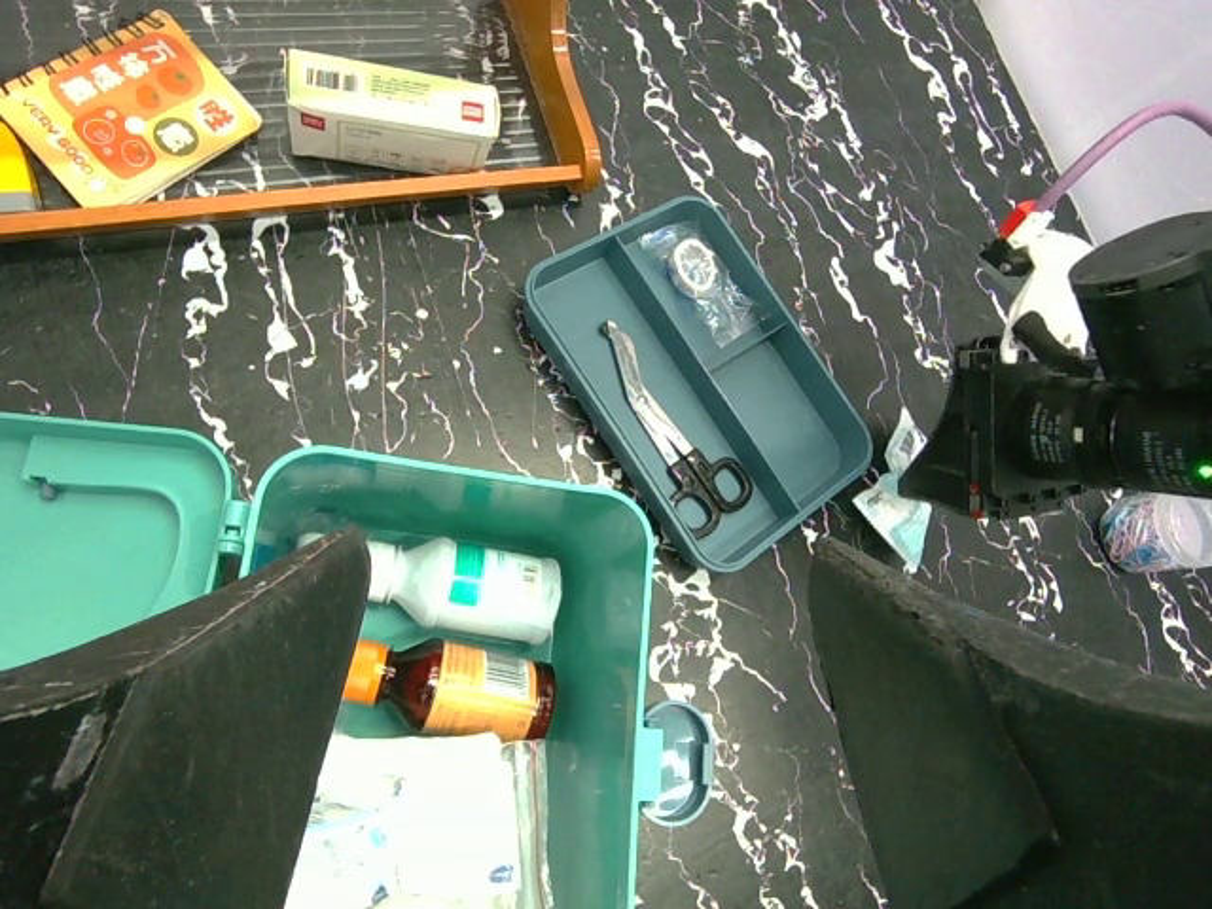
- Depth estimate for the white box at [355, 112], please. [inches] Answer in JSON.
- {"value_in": 15.5}
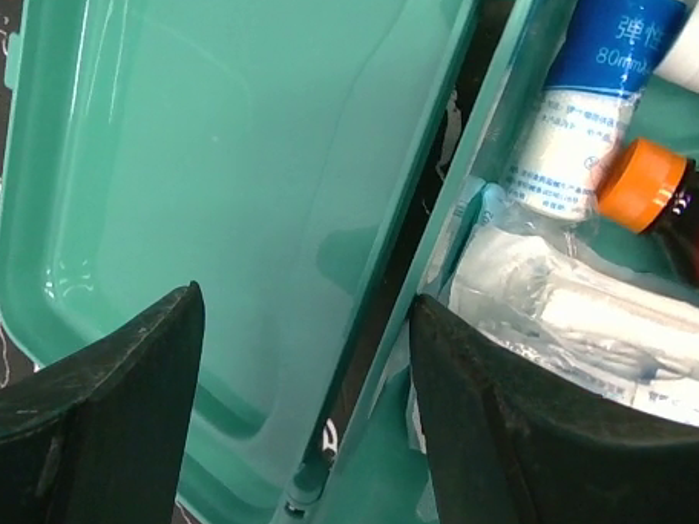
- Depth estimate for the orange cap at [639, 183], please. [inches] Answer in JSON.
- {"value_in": 7.5}
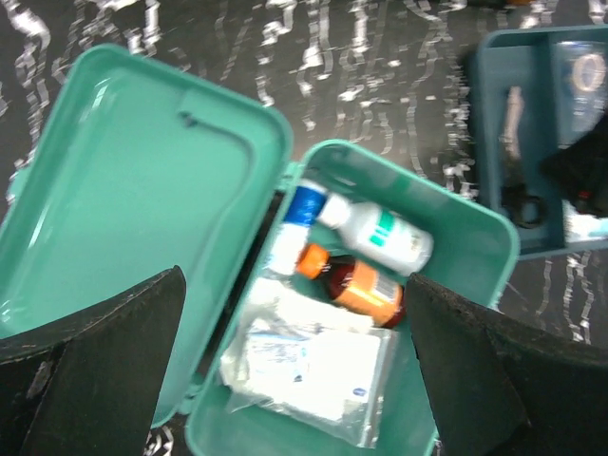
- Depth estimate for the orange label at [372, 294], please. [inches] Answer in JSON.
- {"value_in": 12.4}
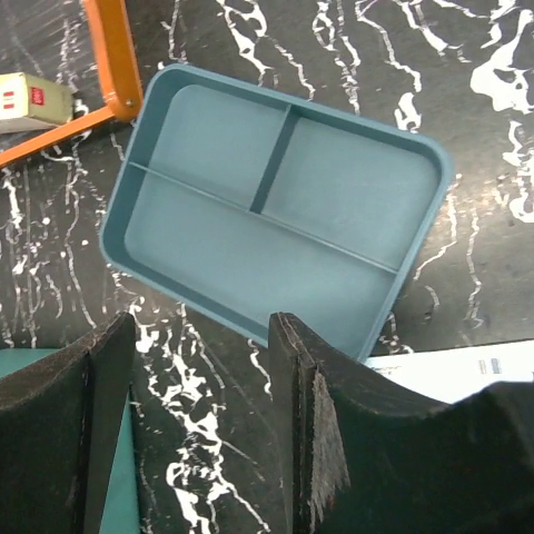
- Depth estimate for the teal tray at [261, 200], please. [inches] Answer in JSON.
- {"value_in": 12.2}
